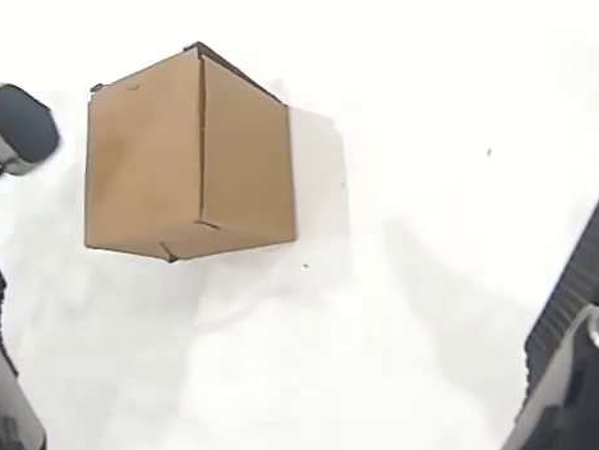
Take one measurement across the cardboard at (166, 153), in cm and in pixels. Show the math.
True span ≈ 10.8 cm
Edges: (87, 159), (288, 144)
Span in the image = sqrt((288 - 87)^2 + (159 - 144)^2) = 202 px
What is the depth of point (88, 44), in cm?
47.8
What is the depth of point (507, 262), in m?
0.268
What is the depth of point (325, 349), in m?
0.303
